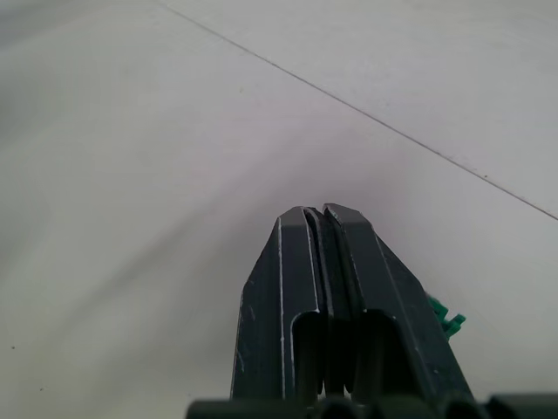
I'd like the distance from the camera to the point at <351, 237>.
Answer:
Maybe 7.0 cm.
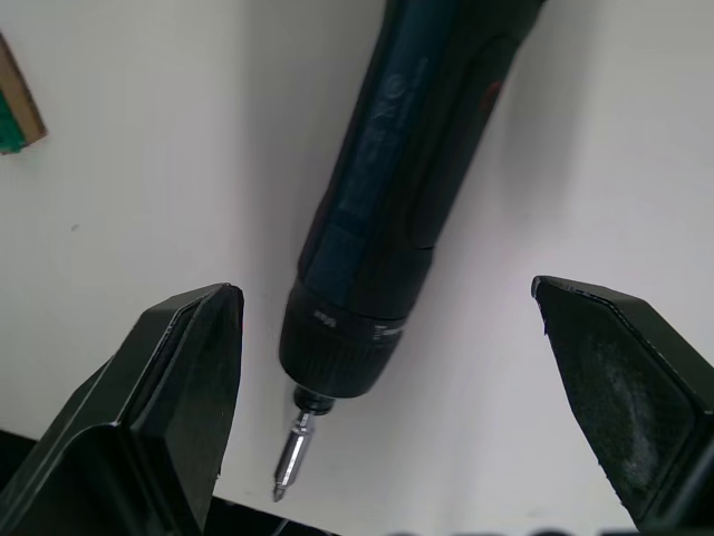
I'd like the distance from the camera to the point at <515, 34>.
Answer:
Maybe 10.6 cm.
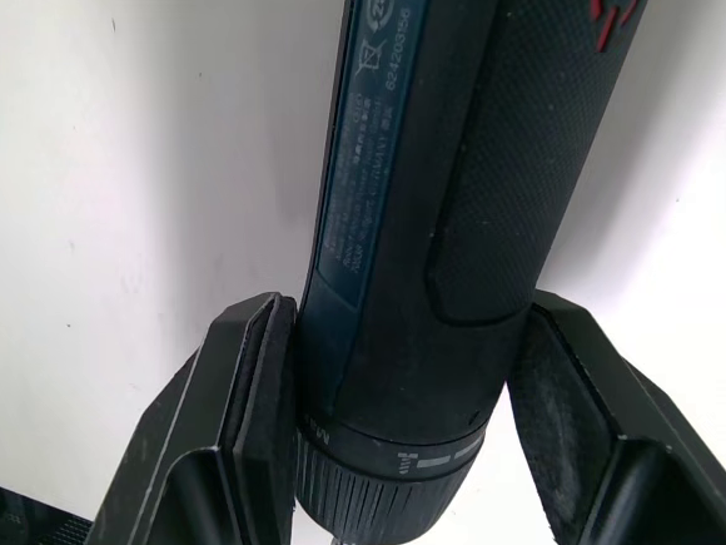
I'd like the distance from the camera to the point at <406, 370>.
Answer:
Maybe 7.2 cm.
